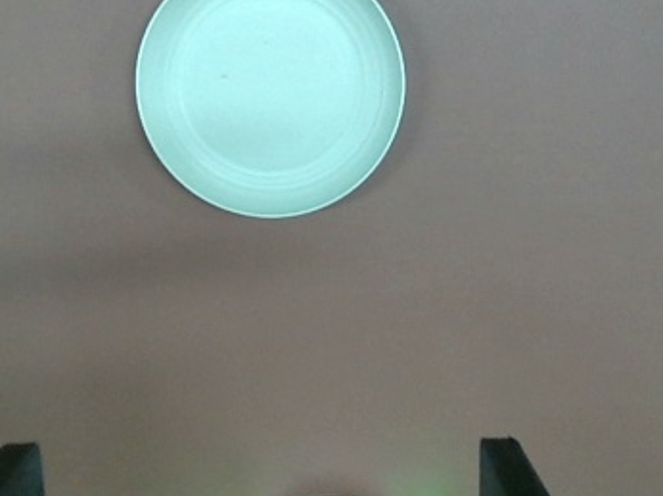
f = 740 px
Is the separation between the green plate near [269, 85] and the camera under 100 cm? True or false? true
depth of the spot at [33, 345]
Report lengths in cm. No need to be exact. 70
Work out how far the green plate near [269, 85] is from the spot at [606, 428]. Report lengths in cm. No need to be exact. 47
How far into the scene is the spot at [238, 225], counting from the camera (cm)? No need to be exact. 67
